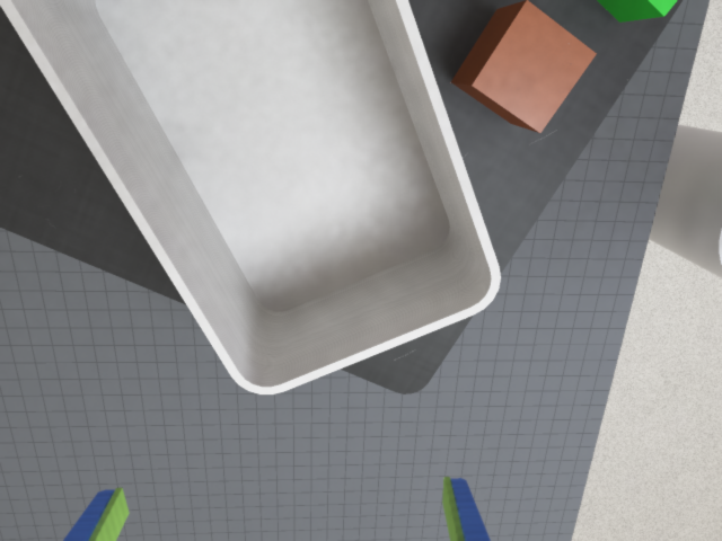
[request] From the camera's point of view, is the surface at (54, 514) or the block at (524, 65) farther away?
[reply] The surface at (54, 514)
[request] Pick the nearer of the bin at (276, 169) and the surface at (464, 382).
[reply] The bin at (276, 169)
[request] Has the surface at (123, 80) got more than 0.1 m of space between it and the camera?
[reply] Yes
